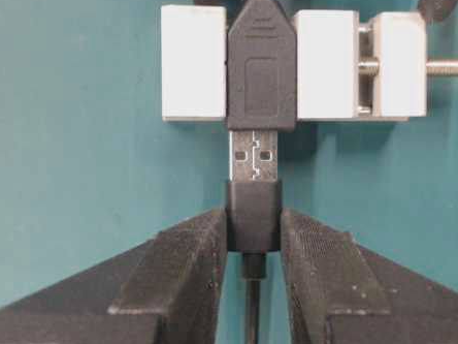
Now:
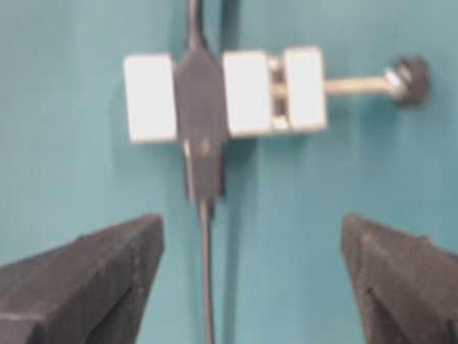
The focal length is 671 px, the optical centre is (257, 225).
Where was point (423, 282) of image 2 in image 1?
on the gripper
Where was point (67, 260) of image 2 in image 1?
on the gripper
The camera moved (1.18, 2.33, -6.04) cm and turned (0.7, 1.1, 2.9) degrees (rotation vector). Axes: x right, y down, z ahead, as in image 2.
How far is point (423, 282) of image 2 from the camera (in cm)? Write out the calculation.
Match in image 1: it moves with the camera, so can't triangulate
Depth by eye ≈ 9.8 cm
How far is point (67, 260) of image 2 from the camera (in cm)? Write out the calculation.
Match in image 1: it moves with the camera, so can't triangulate
Depth by eye ≈ 10.7 cm
